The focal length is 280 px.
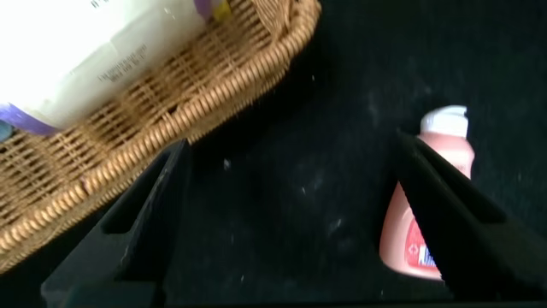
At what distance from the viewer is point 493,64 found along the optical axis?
21.3cm

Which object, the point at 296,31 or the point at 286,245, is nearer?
the point at 296,31

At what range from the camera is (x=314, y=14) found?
134 mm

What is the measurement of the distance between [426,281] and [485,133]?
0.123 metres

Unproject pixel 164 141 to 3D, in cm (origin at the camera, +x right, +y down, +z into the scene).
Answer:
(-4.8, -0.5, 12.7)

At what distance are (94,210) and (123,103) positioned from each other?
7.4cm

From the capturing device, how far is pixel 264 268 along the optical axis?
0.632ft

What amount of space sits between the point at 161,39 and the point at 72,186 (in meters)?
0.082

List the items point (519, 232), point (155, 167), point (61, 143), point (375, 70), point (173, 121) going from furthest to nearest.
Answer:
1. point (375, 70)
2. point (61, 143)
3. point (173, 121)
4. point (155, 167)
5. point (519, 232)

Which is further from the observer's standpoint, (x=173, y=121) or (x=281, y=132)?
(x=281, y=132)

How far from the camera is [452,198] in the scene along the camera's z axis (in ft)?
0.269

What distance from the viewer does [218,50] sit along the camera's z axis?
0.616 feet

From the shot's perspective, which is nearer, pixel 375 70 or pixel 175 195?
pixel 175 195

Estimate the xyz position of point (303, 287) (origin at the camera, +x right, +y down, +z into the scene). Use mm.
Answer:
(25, 96, 195)

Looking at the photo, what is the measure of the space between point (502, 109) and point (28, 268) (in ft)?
1.176

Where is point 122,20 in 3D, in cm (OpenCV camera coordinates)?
(-6.9, -6.3, 13.0)

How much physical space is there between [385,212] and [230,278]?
0.121 meters

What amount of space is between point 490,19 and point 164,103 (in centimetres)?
25.5

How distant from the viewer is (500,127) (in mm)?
213

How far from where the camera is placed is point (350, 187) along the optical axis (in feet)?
0.657

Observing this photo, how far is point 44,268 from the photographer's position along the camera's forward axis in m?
0.179

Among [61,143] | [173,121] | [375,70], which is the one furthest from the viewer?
[375,70]

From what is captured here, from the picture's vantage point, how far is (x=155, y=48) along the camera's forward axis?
0.141 meters
